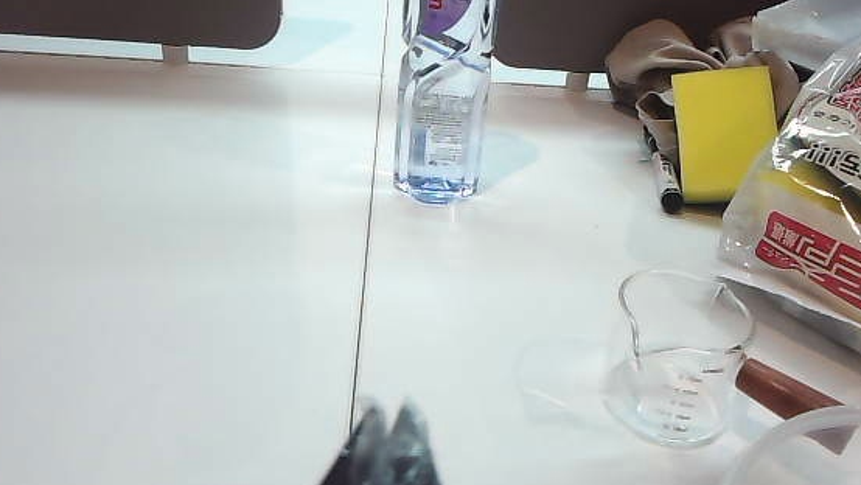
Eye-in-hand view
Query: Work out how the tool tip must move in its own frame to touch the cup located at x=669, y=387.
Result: right 4.1 inches, down 7.4 inches and forward 6.4 inches
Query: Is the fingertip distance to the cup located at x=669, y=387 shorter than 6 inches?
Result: no
